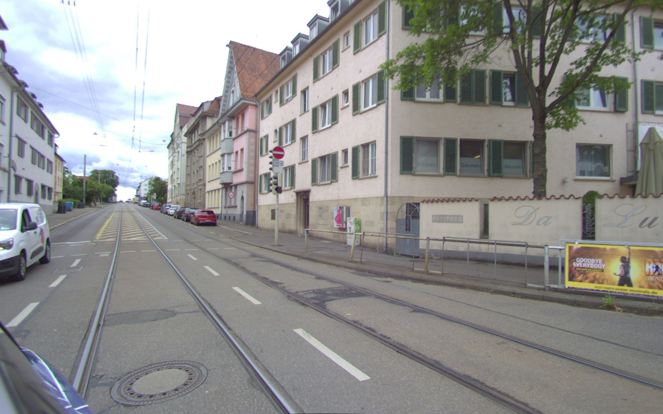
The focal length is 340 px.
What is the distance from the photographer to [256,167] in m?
31.2

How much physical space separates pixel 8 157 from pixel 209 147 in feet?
71.2

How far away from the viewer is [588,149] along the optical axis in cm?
1548

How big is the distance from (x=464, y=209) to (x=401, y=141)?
4090mm

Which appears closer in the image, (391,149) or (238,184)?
(391,149)

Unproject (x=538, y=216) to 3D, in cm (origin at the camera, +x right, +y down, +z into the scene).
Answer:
(595, 29, 963)

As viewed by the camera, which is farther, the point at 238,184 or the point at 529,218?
the point at 238,184

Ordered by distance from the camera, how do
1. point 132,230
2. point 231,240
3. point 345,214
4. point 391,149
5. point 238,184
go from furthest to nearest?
point 238,184, point 132,230, point 231,240, point 345,214, point 391,149

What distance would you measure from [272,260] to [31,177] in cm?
3035

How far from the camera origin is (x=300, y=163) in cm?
2139

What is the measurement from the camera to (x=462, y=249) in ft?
37.2

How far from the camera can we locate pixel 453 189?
46.5 ft

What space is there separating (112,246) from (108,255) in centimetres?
339

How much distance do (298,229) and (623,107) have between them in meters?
17.0

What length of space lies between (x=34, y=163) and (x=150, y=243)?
72.2ft

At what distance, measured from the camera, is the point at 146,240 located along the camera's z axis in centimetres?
1899

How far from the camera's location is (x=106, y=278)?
8381 mm

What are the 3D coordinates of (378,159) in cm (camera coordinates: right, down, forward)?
(224, -191, 1463)

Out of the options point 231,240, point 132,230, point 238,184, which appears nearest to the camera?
point 231,240

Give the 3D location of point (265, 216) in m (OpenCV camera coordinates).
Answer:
(-4.64, 0.76, 26.25)

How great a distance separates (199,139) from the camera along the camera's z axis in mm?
51968

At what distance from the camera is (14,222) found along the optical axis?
951cm
